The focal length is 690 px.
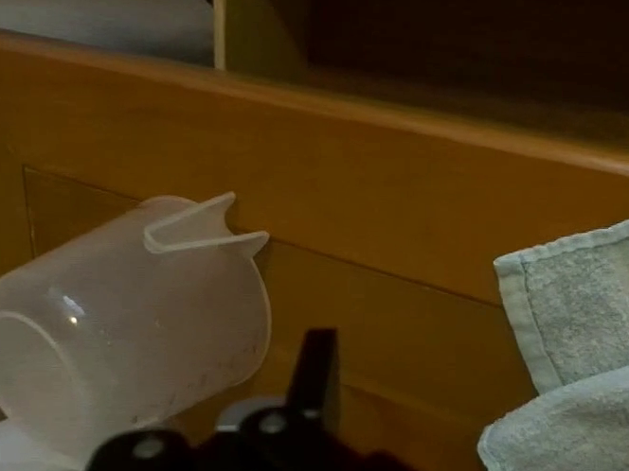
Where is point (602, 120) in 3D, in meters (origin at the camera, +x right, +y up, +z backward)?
(0.228, 0.092, -0.532)

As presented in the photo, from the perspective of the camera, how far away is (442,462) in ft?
1.34

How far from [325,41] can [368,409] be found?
0.36m

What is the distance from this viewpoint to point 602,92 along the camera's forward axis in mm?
527

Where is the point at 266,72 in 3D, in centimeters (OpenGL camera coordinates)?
(-4.0, 14.2, -62.1)

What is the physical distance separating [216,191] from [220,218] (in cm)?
3.4

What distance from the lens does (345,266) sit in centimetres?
40.3

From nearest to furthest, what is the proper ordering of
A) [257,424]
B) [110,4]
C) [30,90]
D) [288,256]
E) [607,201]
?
[257,424], [607,201], [288,256], [30,90], [110,4]

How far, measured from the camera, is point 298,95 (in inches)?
15.33

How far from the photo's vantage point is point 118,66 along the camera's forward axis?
452mm

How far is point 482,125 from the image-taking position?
1.148 ft

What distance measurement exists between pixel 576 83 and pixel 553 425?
31.0 cm

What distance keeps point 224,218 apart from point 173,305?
59mm

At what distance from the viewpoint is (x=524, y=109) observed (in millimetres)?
565

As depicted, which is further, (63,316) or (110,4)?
(110,4)

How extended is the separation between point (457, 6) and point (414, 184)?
0.28 m

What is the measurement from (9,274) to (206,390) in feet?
0.41

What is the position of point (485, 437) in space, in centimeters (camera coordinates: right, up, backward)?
(9.4, -11.1, -36.9)

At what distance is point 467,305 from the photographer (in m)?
0.37

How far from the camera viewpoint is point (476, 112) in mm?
589

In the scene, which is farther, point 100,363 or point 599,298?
point 100,363

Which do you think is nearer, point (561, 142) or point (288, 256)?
point (561, 142)

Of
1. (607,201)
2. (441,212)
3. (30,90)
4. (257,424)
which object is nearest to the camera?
(257,424)
